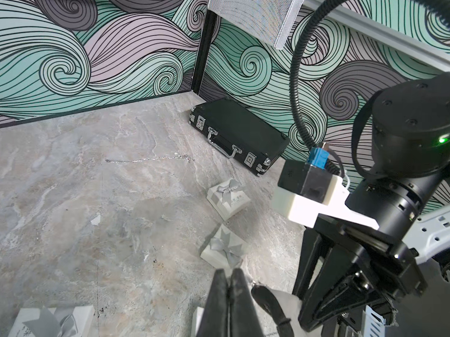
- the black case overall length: 29 cm.
